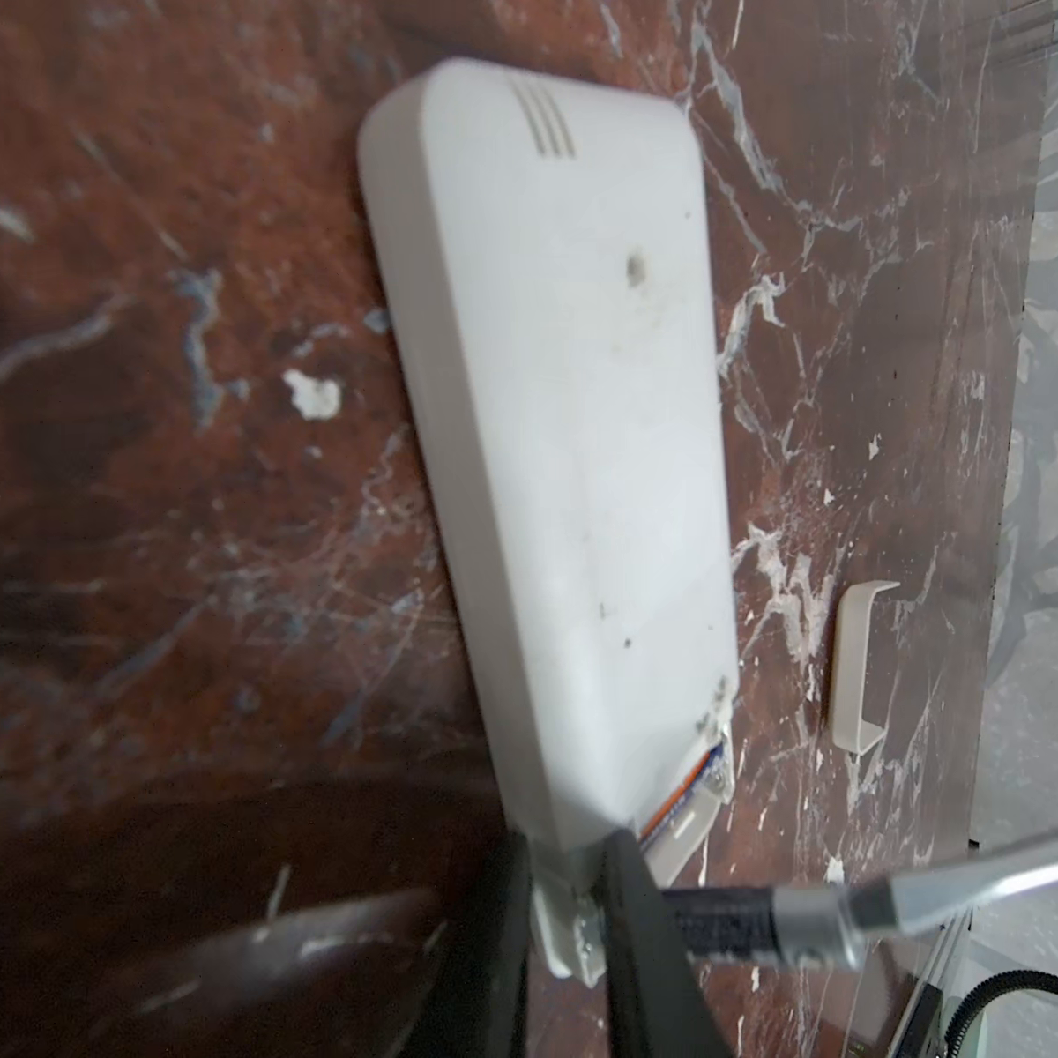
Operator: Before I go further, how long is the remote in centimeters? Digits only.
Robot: 11.6
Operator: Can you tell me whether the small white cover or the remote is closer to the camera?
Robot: remote
